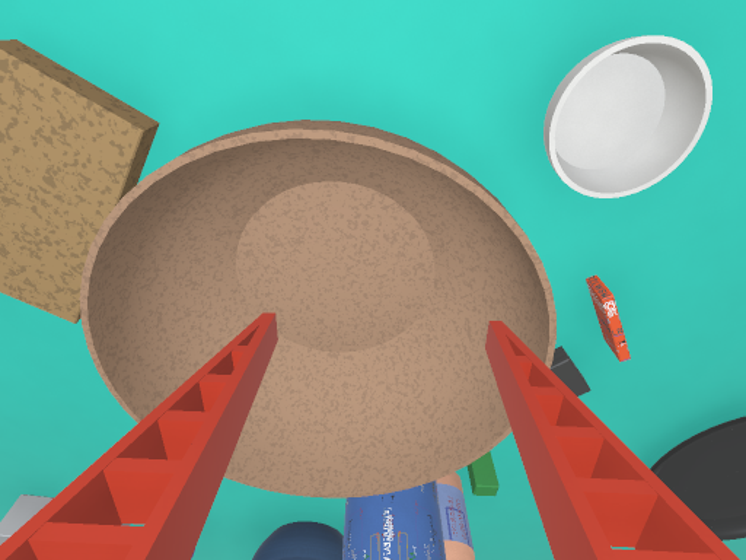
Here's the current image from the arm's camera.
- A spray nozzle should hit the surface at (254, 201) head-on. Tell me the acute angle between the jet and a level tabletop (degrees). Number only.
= 52
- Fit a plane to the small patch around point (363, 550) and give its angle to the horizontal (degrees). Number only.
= 90
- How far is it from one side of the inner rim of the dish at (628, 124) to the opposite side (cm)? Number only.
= 6.4
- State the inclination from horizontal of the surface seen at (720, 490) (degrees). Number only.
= 0
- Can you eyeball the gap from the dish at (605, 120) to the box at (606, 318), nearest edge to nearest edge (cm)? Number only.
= 6.0
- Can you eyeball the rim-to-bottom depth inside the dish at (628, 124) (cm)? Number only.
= 2.1
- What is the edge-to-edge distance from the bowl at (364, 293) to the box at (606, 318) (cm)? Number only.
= 6.1
